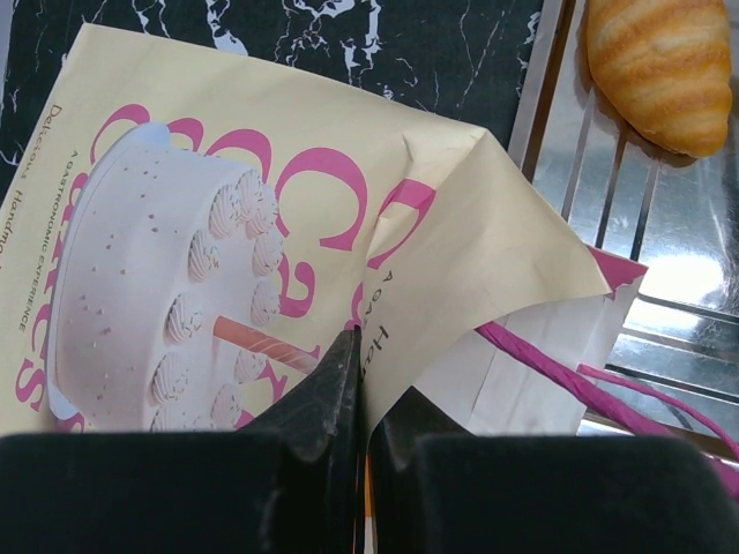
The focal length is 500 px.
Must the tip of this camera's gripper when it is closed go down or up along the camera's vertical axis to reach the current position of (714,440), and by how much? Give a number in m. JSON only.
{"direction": "down", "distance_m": 0.070}

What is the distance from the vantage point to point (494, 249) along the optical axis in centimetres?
10.6

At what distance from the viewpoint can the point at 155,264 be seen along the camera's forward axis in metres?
0.163

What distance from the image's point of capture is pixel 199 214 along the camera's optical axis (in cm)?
16.2

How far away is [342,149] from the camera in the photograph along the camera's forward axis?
15.3 centimetres

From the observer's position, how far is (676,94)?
0.869 feet

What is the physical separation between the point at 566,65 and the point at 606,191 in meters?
0.083

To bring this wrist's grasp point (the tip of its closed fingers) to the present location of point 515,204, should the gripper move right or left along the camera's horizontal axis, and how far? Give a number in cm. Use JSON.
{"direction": "right", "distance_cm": 3.5}

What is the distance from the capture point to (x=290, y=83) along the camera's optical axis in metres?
0.170

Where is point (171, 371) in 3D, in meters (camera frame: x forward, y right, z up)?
(0.161, -0.064, -0.031)

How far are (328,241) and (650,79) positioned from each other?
222 mm

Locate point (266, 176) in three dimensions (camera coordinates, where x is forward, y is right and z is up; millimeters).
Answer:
(163, -34, 33)

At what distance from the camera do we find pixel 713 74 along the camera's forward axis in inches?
10.22

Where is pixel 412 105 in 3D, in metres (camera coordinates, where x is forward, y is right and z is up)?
(0.323, 0.028, 0.111)

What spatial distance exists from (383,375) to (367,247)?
5.2 cm

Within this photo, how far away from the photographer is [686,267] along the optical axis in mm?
286

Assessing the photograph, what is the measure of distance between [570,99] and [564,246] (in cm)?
23.4

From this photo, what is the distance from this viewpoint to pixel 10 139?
1.188 ft

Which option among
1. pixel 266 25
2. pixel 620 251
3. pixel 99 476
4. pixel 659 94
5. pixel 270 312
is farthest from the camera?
pixel 266 25

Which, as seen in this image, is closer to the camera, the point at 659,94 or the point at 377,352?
the point at 377,352

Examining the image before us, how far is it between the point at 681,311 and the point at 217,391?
25.9cm

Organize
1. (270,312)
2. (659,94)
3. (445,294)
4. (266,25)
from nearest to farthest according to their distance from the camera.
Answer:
(445,294) → (270,312) → (659,94) → (266,25)

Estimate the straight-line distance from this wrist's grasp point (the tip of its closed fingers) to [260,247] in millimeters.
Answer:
45

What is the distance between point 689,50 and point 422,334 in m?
0.260

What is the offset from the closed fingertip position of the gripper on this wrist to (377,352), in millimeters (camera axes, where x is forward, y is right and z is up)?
(-40, 4, 4)

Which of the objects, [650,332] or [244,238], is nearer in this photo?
[244,238]

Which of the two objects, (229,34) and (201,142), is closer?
(201,142)
